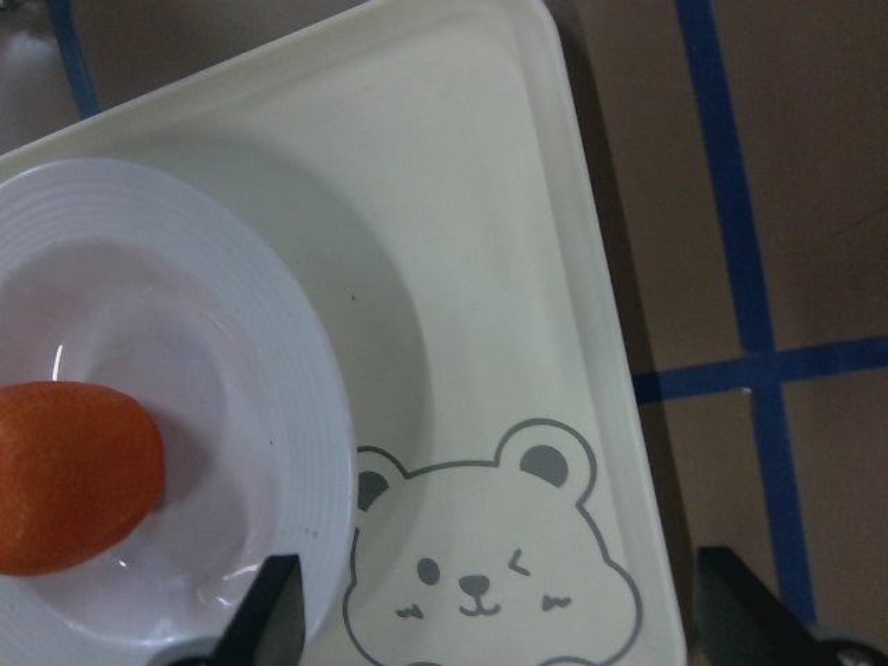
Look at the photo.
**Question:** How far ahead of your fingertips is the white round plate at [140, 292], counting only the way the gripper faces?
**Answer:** Approximately 11.4 cm.

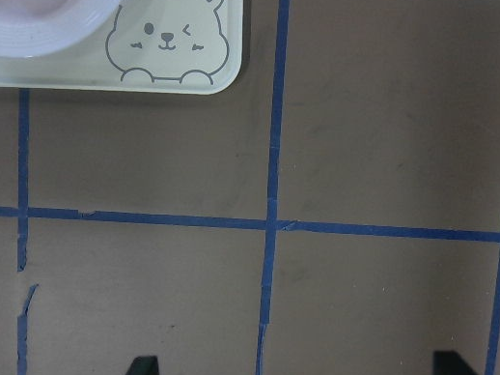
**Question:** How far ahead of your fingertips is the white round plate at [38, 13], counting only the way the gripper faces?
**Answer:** Approximately 27.9 cm.

